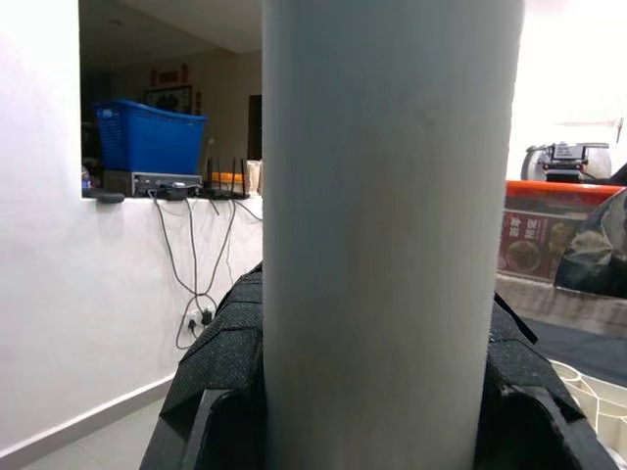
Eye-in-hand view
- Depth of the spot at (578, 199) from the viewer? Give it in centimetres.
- Its depth is about 108.7 cm.
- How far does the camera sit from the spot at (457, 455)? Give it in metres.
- The camera is 0.060 m from the spot at (457, 455).
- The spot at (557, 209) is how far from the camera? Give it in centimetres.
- Its depth is about 110.9 cm.
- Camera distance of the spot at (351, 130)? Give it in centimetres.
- I'd say 5.5 cm.
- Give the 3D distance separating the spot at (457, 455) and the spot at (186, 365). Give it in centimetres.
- I'd say 4.5 cm.
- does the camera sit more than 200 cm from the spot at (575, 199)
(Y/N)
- N
